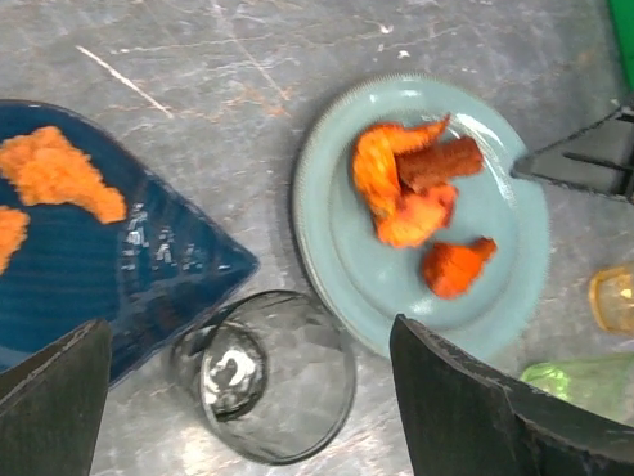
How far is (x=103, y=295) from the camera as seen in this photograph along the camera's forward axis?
30.0 cm

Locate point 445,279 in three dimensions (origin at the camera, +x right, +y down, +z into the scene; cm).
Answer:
(8.9, 3.0, 40.2)

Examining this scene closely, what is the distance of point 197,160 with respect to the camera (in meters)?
0.358

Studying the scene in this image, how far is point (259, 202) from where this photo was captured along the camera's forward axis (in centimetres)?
37.6

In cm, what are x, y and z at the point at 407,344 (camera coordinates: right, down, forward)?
(2.1, 2.5, 13.3)

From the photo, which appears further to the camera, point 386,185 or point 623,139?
point 623,139

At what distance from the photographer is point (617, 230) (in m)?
0.568

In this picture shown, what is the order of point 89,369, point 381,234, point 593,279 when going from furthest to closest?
1. point 593,279
2. point 381,234
3. point 89,369

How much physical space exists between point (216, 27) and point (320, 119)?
0.096 metres

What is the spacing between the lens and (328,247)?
1.258 ft

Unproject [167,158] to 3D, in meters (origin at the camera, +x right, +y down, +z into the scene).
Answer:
(-0.096, -0.050, 0.348)

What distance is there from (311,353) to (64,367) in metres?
0.202

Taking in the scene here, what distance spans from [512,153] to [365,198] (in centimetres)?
15.4

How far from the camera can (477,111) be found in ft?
1.490

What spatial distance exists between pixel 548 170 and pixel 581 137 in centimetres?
3.3

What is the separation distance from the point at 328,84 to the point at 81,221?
21.4 cm

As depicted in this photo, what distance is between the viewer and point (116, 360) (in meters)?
0.287

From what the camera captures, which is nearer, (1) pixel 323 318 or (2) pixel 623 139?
(1) pixel 323 318

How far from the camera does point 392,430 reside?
1.307 ft

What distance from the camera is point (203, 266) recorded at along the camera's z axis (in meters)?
0.320

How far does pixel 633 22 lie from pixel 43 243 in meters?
0.603

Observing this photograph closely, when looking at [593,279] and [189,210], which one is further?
[593,279]

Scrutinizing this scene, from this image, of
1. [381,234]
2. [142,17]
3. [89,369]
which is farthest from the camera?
[381,234]
